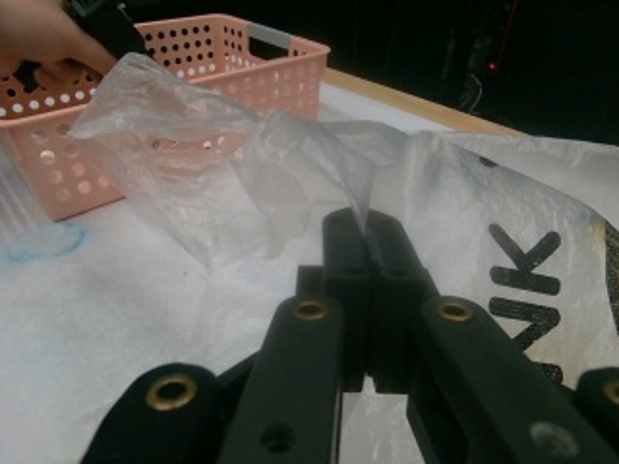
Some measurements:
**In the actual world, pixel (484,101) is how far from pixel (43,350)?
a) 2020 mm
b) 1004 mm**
a

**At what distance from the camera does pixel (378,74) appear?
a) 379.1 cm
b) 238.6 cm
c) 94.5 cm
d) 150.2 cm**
d

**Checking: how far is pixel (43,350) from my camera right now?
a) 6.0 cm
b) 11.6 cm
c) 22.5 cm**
c

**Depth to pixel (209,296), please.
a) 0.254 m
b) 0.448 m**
a

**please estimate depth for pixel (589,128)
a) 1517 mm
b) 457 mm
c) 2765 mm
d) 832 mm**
a

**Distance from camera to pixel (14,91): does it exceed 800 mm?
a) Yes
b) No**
b

